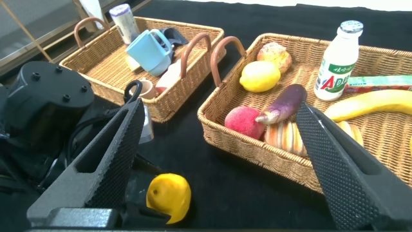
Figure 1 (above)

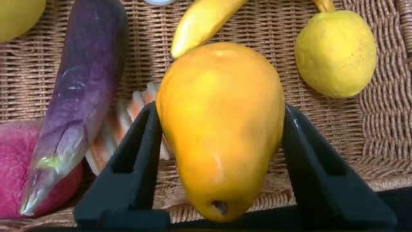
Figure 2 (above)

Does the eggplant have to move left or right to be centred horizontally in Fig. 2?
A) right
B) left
A
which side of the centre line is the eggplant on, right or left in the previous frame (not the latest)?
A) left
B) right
B
